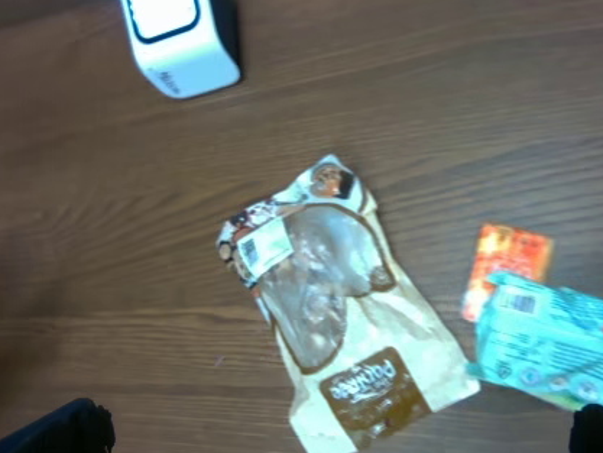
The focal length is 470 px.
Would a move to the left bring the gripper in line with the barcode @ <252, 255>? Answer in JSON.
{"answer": true}
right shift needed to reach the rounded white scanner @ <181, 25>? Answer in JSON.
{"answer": false}
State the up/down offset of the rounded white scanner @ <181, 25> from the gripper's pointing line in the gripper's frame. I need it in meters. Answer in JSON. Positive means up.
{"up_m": 0.08}
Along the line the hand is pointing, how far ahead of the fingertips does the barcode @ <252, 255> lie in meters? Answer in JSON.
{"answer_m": 0.30}
